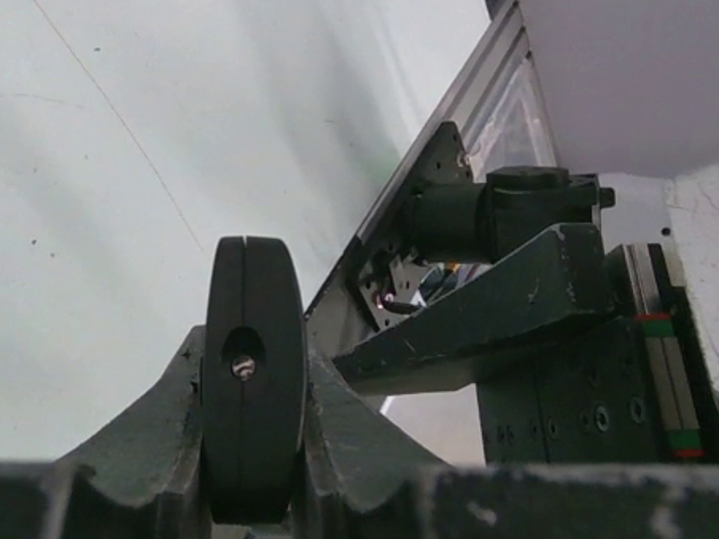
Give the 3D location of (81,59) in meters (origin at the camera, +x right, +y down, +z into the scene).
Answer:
(-0.131, -0.099, 0.307)

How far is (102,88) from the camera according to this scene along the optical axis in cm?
31.7

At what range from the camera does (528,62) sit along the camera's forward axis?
0.759 metres

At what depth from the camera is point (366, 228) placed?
1.684 feet

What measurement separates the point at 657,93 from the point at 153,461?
766mm

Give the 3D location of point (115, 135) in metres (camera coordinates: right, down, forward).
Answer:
(-0.121, -0.066, 0.325)

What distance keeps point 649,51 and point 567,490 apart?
764 millimetres

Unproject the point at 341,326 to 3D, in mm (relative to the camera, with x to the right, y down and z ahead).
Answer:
(-15, 41, 491)

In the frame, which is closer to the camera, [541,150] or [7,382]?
[7,382]

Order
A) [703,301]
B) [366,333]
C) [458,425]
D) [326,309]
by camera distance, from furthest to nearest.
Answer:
[458,425]
[366,333]
[326,309]
[703,301]

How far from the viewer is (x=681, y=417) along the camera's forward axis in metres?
0.150

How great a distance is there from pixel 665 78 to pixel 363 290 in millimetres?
429

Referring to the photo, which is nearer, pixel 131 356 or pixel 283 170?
pixel 131 356

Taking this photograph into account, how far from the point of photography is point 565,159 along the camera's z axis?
844 mm

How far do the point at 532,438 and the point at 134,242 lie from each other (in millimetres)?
223

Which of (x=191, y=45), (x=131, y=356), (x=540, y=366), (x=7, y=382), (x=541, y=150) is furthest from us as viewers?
(x=541, y=150)

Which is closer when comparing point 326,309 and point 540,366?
point 540,366

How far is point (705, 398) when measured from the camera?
0.500 ft

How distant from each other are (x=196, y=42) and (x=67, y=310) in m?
0.164

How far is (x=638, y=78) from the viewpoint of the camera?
737 mm

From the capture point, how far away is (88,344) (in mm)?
317

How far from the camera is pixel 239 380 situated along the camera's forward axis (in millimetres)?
93

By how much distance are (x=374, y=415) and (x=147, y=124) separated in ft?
0.940
